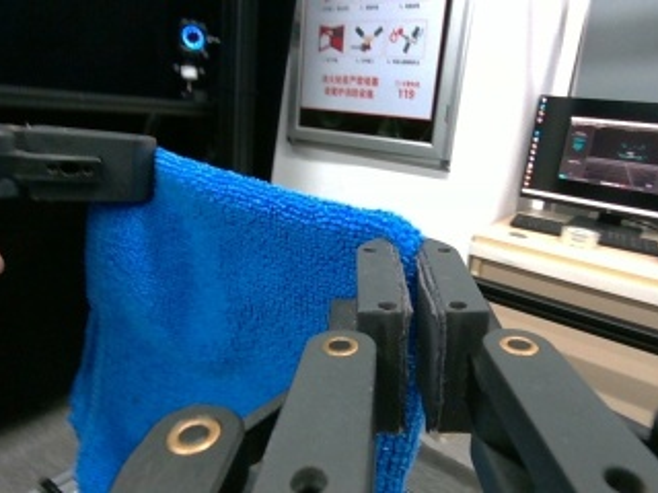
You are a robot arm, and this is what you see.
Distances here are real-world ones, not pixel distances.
distance from pixel (214, 52) to pixel (128, 124) ... 0.33 m
pixel (249, 321) camera range ... 0.16 m
pixel (214, 52) z distance from camera ... 1.35 m
pixel (362, 257) distance from viewpoint ... 0.10 m
pixel (650, 226) to pixel (249, 321) dist ... 1.71 m
pixel (128, 124) depth estimate ... 1.31 m
pixel (91, 101) vs pixel (381, 198) nearer ... pixel (91, 101)
